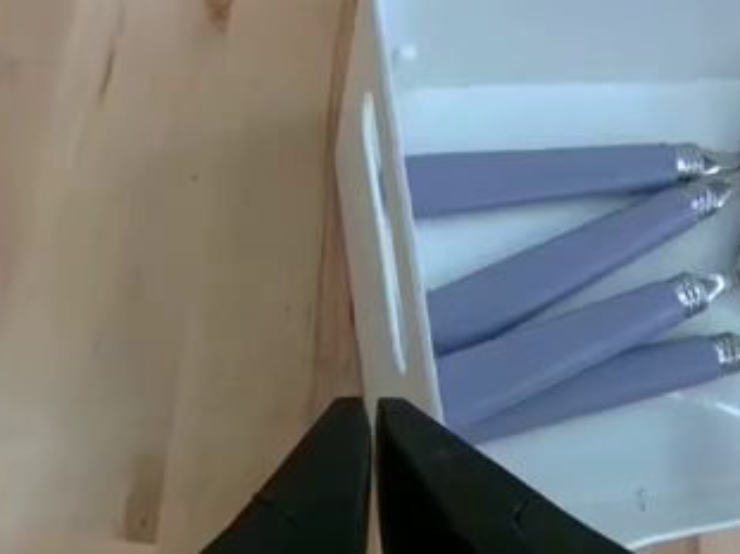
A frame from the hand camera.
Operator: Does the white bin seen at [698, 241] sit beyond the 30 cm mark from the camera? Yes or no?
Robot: No
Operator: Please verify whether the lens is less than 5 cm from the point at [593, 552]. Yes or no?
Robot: No
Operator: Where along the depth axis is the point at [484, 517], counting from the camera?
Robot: 7.1 cm
